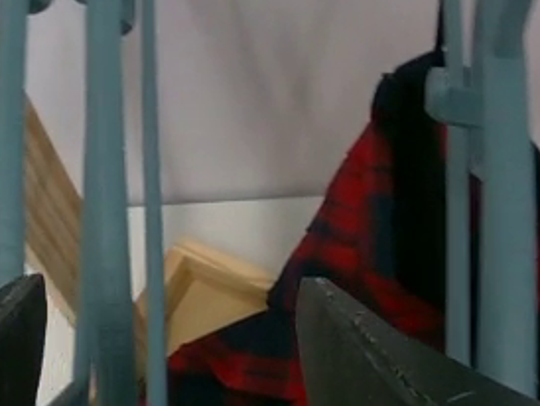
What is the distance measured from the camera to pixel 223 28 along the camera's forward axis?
611 mm

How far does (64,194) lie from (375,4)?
0.937 ft

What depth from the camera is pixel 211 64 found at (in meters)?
0.65

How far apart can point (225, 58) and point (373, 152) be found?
0.853ft

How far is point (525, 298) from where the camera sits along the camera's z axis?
0.534ft

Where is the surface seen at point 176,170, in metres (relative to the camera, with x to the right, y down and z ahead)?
(-0.095, -0.027, 0.771)

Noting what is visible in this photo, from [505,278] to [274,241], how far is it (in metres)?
0.61

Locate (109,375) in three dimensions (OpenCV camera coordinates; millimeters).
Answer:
(-40, 44, 188)

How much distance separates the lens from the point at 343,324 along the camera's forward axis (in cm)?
12.3

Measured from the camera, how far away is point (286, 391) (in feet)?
1.76

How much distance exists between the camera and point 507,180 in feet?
0.56

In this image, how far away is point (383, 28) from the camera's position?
0.61 metres

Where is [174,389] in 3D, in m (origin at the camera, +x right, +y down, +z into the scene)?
(-0.077, 0.152, 0.611)

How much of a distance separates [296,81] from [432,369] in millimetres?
576

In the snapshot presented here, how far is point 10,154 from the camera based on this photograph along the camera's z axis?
0.21 meters

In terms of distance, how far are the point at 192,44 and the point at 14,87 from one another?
1.393ft

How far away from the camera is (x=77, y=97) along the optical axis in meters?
0.68
